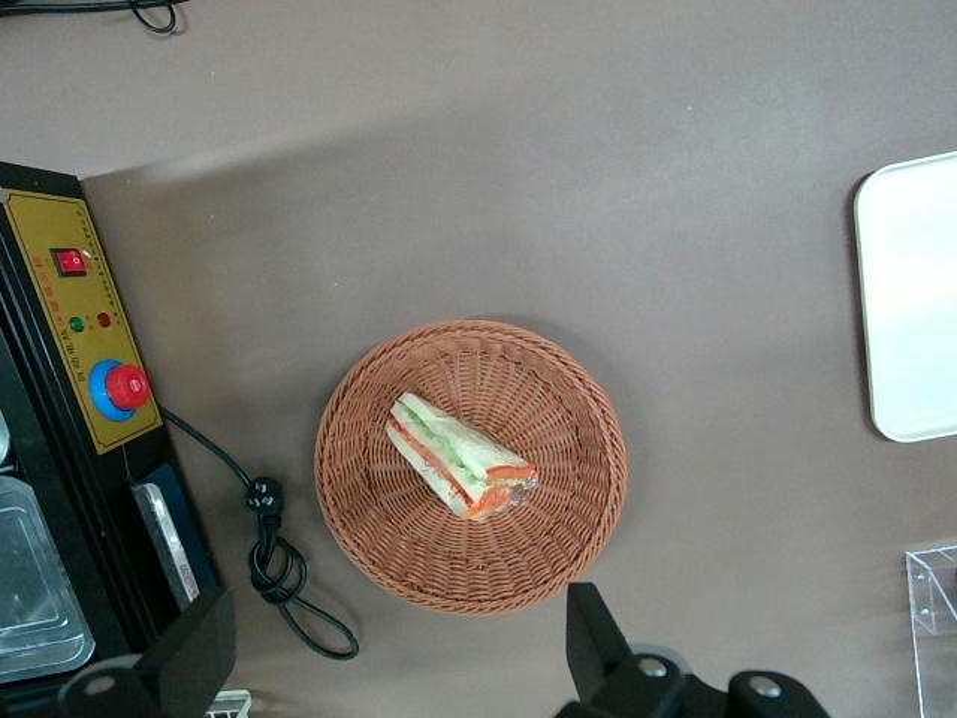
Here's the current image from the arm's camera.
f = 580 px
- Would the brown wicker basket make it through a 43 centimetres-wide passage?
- Yes.
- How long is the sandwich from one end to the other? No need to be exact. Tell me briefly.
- Estimated 15 centimetres.
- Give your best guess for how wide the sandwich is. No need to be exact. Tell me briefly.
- Best guess: 7 centimetres.
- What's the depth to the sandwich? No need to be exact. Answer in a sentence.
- That's 51 centimetres.
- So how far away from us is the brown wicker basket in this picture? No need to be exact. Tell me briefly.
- Maybe 56 centimetres.
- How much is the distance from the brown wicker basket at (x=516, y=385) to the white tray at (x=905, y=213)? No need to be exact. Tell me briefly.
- Close to 39 centimetres.
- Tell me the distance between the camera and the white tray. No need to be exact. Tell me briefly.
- 53 centimetres.
